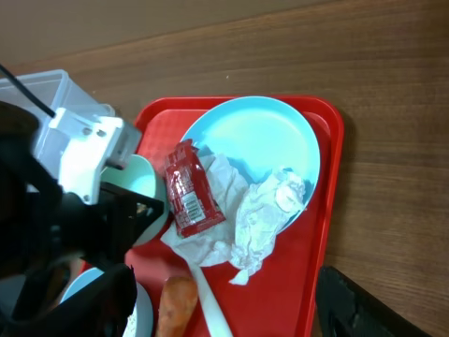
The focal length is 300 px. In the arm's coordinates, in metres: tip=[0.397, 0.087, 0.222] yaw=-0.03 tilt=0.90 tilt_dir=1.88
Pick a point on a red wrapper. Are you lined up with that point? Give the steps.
Red wrapper: pixel (198, 214)
Where the gripper would land if it went straight down: (316, 293)
Offset right in the picture ≈ -0.111 m
Offset up in the picture ≈ 0.079 m
Picture right, in the arm's axes = (cos(yaw), sin(yaw)) = (cos(-0.03), sin(-0.03)) = (1.000, -0.030)
Picture up, in the arm's axes = (-sin(yaw), cos(yaw)) = (0.030, 1.000)
Move = offset right × picture right + offset up × picture up = -0.111 × (1.000, -0.030) + 0.079 × (0.030, 1.000) = (-0.109, 0.082) m
Goal = tip + move = (0.397, 0.087) + (-0.109, 0.082) = (0.288, 0.169) m
Distance to move = √((-0.109)² + 0.082²) = 0.136 m
Lined up (within 0.02 m)? 0.136 ≥ 0.02, so no
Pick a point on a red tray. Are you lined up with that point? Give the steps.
Red tray: pixel (268, 307)
Where the gripper would land if it went straight down: (316, 293)
Offset right in the picture ≈ -0.048 m
Offset up in the picture ≈ -0.013 m
Picture right, in the arm's axes = (cos(yaw), sin(yaw)) = (cos(-0.03), sin(-0.03)) = (1.000, -0.030)
Picture up, in the arm's axes = (-sin(yaw), cos(yaw)) = (0.030, 1.000)
Move = offset right × picture right + offset up × picture up = -0.048 × (1.000, -0.030) + (-0.013) × (0.030, 1.000) = (-0.048, -0.012) m
Goal = tip + move = (0.397, 0.087) + (-0.048, -0.012) = (0.349, 0.075) m
Distance to move = √((-0.048)² + (-0.012)²) = 0.049 m
Lined up (within 0.02 m)? 0.049 ≥ 0.02, so no
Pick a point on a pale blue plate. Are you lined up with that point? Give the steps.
Pale blue plate: pixel (252, 129)
Where the gripper would land if it went straight down: (316, 293)
Offset right in the picture ≈ -0.058 m
Offset up in the picture ≈ 0.190 m
Picture right, in the arm's axes = (cos(yaw), sin(yaw)) = (cos(-0.03), sin(-0.03)) = (1.000, -0.030)
Picture up, in the arm's axes = (-sin(yaw), cos(yaw)) = (0.030, 1.000)
Move = offset right × picture right + offset up × picture up = -0.058 × (1.000, -0.030) + 0.190 × (0.030, 1.000) = (-0.052, 0.192) m
Goal = tip + move = (0.397, 0.087) + (-0.052, 0.192) = (0.345, 0.279) m
Distance to move = √((-0.052)² + 0.192²) = 0.199 m
Lined up (within 0.02 m)? 0.199 ≥ 0.02, so no
